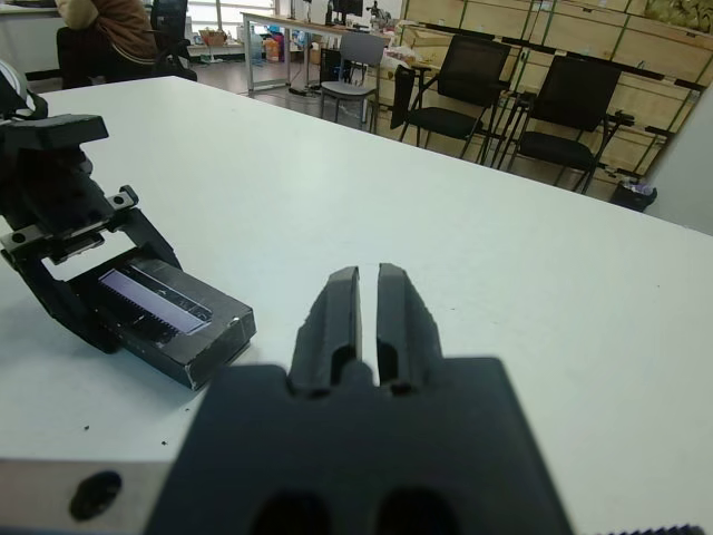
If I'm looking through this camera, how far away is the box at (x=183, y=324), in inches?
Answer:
8.1 inches
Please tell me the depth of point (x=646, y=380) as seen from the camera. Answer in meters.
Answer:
0.248 meters
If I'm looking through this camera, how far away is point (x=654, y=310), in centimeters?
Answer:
32.0 centimeters
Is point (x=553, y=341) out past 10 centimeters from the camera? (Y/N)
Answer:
Y
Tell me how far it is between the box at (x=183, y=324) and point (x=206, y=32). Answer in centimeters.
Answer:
430.5 centimeters
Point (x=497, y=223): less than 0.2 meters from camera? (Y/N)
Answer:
N
